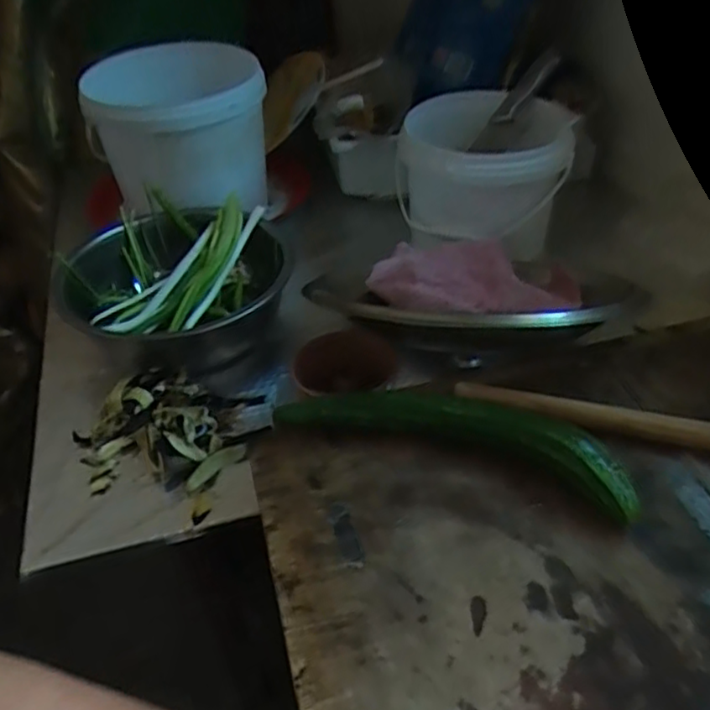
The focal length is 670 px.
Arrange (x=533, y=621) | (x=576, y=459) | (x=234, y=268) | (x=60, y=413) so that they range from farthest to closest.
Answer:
1. (x=234, y=268)
2. (x=60, y=413)
3. (x=576, y=459)
4. (x=533, y=621)

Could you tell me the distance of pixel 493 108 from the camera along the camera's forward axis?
35.07 inches

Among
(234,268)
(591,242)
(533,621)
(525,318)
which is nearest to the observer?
(533,621)

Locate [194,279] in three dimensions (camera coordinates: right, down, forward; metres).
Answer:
(-0.184, -0.086, 0.767)

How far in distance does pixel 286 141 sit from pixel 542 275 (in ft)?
1.53

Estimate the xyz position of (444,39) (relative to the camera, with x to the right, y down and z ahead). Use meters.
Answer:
(0.128, -0.454, 0.961)

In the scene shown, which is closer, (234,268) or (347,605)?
(347,605)

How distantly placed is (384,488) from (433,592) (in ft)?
0.30

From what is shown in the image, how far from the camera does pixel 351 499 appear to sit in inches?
19.74

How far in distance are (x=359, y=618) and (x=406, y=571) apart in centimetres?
4.6

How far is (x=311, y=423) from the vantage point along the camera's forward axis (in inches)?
21.17

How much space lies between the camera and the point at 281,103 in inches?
42.42

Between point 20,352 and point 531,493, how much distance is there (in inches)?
43.60

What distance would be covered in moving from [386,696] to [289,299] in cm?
44.8

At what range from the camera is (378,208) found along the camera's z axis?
0.98 metres

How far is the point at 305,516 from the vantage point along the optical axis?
490 millimetres

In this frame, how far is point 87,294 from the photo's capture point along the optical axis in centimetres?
80.1

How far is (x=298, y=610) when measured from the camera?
43.5 cm

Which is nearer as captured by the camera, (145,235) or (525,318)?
(525,318)

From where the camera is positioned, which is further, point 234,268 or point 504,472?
point 234,268

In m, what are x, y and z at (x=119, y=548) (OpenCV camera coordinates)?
(-0.200, 0.164, 0.569)

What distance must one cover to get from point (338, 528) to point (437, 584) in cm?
8.1

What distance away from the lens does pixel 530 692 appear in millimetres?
393
